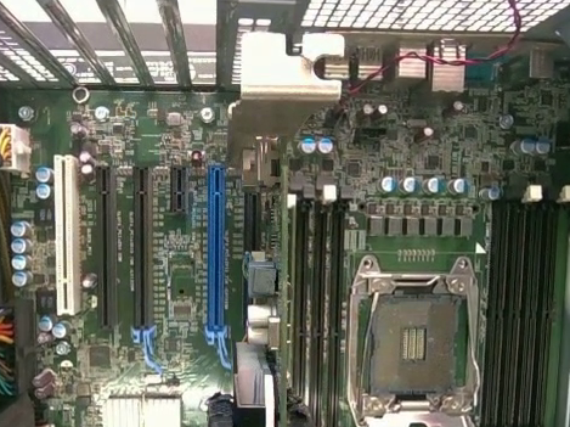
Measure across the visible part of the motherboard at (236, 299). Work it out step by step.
Actual size: about 30.5 cm
Endpoints: (37, 310), (561, 283)
Size in the image = sqrt((561 - 37)^2 + (310 - 283)^2) = 525 px
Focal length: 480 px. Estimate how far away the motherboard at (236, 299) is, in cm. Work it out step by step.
Distance from the camera = focal length * actual size / size in the image = 480 * 30.5 / 525 = 27.9 cm
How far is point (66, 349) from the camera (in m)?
0.27
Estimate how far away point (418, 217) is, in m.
0.27
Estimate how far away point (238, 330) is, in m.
0.28
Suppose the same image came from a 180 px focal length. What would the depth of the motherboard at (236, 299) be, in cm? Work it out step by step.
Distance from the camera = focal length * actual size / size in the image = 180 * 30.5 / 525 = 10.5 cm
